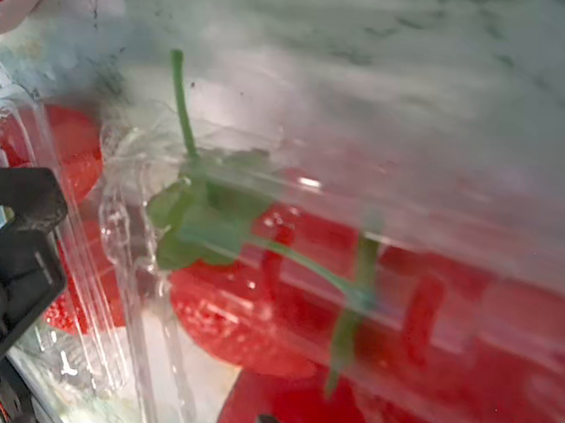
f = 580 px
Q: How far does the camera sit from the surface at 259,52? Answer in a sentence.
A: Seen from the camera, the surface at 259,52 lies at a depth of 12.6 centimeters.
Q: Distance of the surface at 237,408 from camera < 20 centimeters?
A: Yes.
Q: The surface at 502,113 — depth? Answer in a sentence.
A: The photo places the surface at 502,113 at a depth of 10.2 centimeters.
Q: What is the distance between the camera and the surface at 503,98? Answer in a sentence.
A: Along the camera's viewing axis, the surface at 503,98 is 10.1 centimeters out.
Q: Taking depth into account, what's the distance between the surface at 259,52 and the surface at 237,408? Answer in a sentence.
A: The distance separating the surface at 259,52 and the surface at 237,408 is roughly 6.8 centimeters.
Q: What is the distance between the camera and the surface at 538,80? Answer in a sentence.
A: The z-distance from the camera to the surface at 538,80 is 9.7 centimeters.
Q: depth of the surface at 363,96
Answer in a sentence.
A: The range from the camera to the surface at 363,96 is 11.5 centimeters.
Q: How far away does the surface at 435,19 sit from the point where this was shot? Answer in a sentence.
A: The z-distance from the camera to the surface at 435,19 is 10.1 centimeters.
